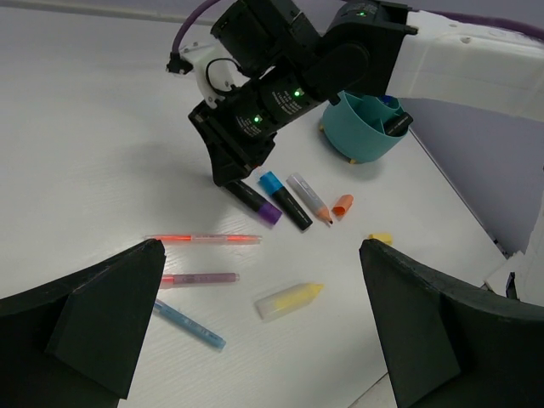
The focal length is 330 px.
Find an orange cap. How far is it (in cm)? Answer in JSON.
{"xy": [344, 203], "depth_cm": 55.1}
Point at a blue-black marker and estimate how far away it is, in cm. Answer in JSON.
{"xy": [273, 186], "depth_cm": 50.7}
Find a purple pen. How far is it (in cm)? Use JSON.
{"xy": [199, 278], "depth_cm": 39.2}
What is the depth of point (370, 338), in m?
0.461
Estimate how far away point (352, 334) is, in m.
0.452
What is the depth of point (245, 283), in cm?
42.1
